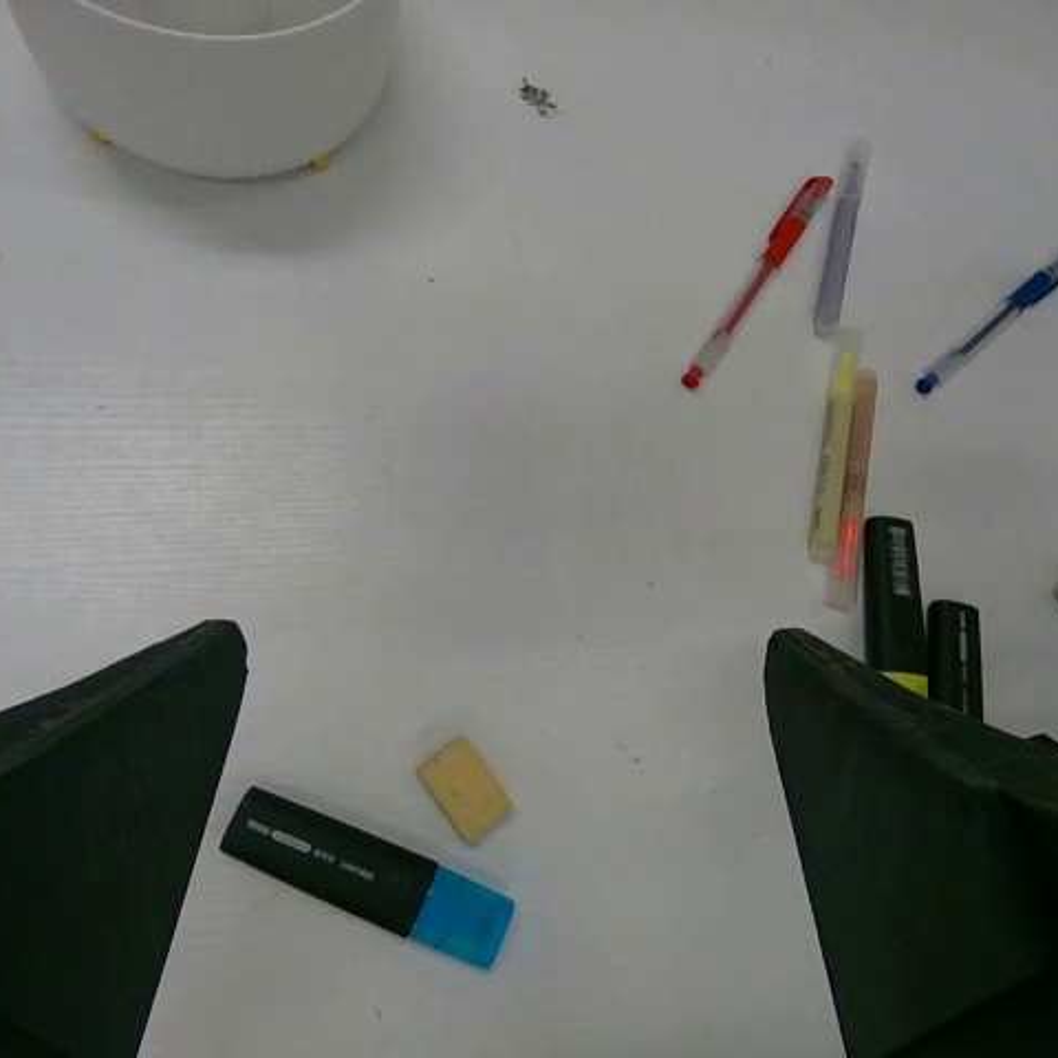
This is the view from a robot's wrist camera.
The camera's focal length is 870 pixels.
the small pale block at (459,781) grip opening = 2.1cm
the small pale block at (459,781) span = 3.4cm
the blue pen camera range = 45.8cm
